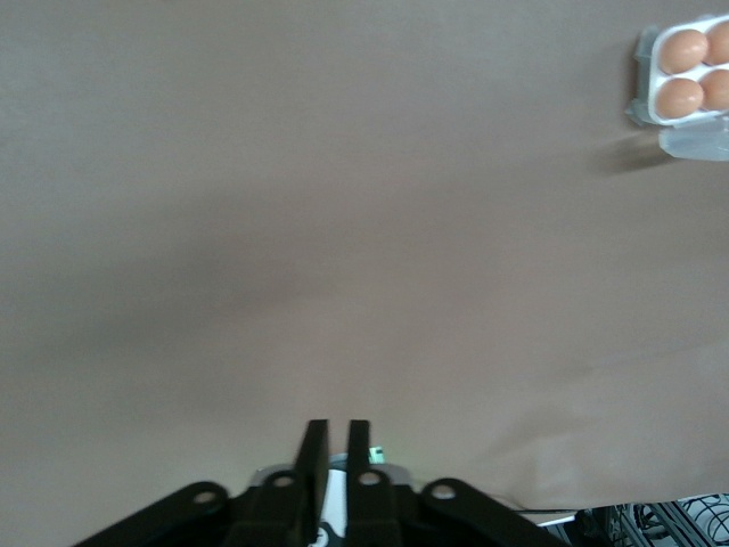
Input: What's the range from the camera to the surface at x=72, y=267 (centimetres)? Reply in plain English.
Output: Around 53.3 cm.
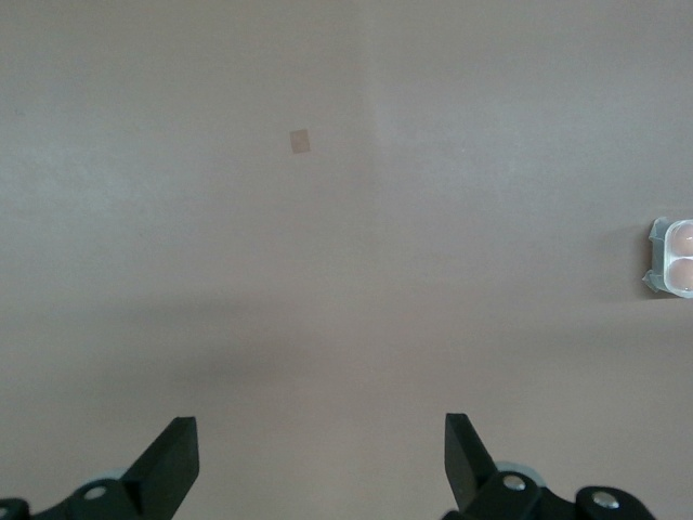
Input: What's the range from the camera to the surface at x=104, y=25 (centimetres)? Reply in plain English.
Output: Around 54.5 cm.
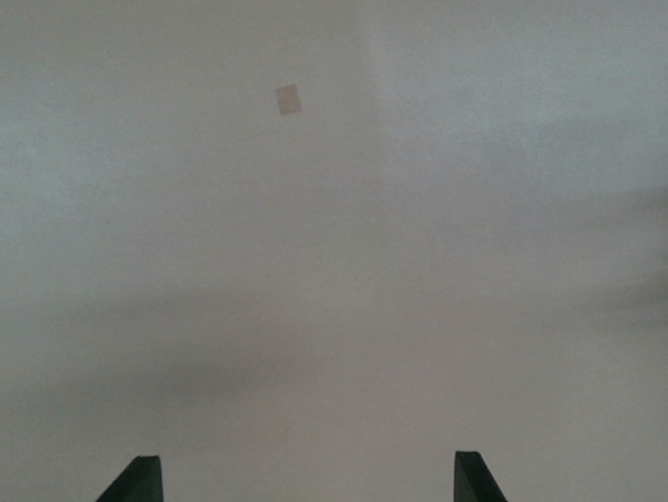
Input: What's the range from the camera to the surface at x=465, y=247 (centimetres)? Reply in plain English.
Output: Around 58.5 cm.
